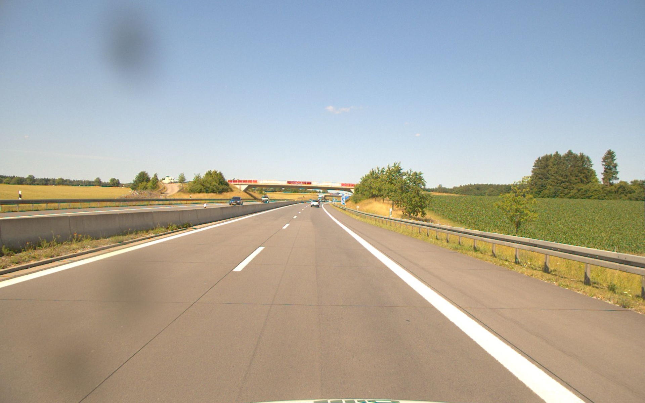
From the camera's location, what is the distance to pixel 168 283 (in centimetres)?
977

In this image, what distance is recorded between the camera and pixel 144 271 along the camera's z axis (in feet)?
36.4

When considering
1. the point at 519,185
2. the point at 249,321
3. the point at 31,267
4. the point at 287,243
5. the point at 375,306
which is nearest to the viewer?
the point at 249,321

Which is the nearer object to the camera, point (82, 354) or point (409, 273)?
point (82, 354)

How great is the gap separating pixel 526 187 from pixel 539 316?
110 feet

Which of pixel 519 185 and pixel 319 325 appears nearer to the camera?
pixel 319 325

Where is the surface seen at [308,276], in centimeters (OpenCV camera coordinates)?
(-39, 151, 1100)

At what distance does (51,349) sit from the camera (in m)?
5.51

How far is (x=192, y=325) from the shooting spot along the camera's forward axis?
21.5 feet

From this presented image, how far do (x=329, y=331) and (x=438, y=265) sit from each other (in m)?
7.73

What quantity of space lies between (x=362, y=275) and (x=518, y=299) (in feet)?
11.1

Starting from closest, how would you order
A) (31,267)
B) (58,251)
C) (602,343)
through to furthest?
(602,343), (31,267), (58,251)

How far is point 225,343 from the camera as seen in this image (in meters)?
5.75

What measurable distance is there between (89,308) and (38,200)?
35.7 metres

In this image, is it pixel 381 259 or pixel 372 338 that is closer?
pixel 372 338

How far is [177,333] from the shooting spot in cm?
617

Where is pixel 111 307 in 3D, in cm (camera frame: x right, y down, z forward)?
(-302, 145, 755)

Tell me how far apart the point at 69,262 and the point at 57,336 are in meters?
6.93

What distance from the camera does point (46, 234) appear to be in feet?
49.4

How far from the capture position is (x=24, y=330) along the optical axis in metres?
6.20

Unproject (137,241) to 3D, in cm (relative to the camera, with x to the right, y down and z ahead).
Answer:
(-650, 143, 1855)

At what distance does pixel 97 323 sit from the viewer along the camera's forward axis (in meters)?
6.59

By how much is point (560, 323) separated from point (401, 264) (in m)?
6.57
